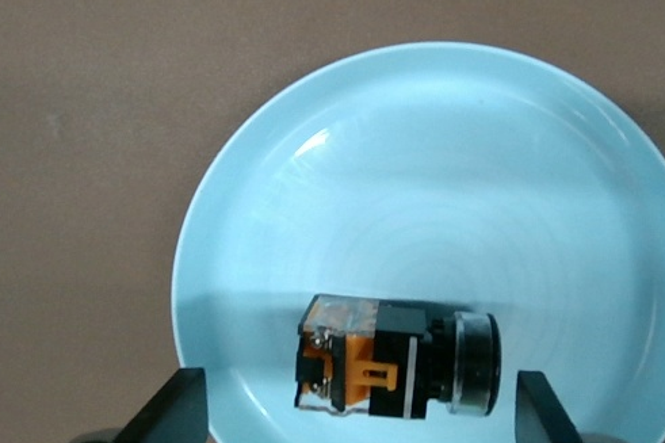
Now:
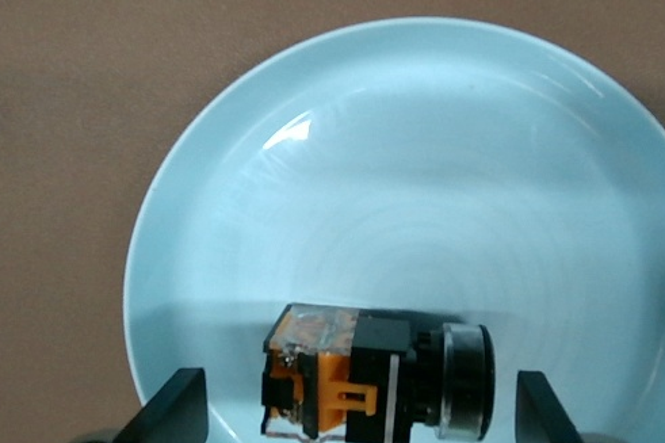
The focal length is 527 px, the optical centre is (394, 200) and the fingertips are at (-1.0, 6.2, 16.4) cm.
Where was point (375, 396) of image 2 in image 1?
[396, 373]
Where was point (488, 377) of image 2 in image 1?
[495, 358]
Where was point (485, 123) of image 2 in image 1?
[493, 134]
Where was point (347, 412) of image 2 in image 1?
[370, 388]
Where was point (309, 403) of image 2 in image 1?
[337, 379]
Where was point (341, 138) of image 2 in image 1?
[365, 147]
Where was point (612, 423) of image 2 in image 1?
[605, 407]
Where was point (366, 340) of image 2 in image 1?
[387, 325]
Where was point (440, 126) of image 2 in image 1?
[453, 136]
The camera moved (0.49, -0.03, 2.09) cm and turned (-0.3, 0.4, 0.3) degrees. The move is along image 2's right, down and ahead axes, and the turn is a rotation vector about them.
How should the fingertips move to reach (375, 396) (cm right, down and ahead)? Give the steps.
Match in image 1: (396, 373)
Lens distortion: small
Corrected for the turn = (396, 373) rotated by (0.3, -0.4, -0.3) degrees = (393, 370)
Shift in y = 370 - 396 = -26 px
Pixels from centre = 370 - 200 = 170 px
Depth = (focal length * move down - pixels from centre * move ahead) / shift = (527 * (-0.03) - 170 * 2.09) / (-26) = (-15.81 - 355.3) / (-26) = -371.11 / (-26) = 14.3 cm
Right of the camera = (x - centre x) * depth / focal length = (375 - 394) * 14.3 / 527 = -0.5 cm
Down from the camera = (y - centre y) * depth / focal length = (396 - 200) * 14.3 / 527 = 5.3 cm
From the fingertips = (right, down, depth) - fingertips = (-0.5, 5.3, 14.3) - (-1.0, 6.2, 16.4) = (0.5, -0.9, -2.1) cm
Between the fingers? maybe
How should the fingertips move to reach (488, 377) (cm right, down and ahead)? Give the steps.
Match in image 1: (495, 358)
Lens distortion: small
Corrected for the turn = (495, 358) rotated by (0.3, -0.4, -0.3) degrees = (492, 354)
Shift in y = 354 - 377 = -23 px
Pixels from centre = 354 - 200 = 154 px
Depth = (focal length * move down - pixels from centre * move ahead) / shift = (527 * (-0.03) - 154 * 2.09) / (-23) = (-15.81 - 321.86) / (-23) = -337.67 / (-23) = 14.7 cm
Right of the camera = (x - centre x) * depth / focal length = (488 - 394) * 14.7 / 527 = 2.6 cm
Down from the camera = (y - centre y) * depth / focal length = (377 - 200) * 14.7 / 527 = 4.9 cm
From the fingertips = (right, down, depth) - fingertips = (2.6, 4.9, 14.7) - (-1.0, 6.2, 16.4) = (3.6, -1.3, -1.7) cm
Between the fingers? maybe
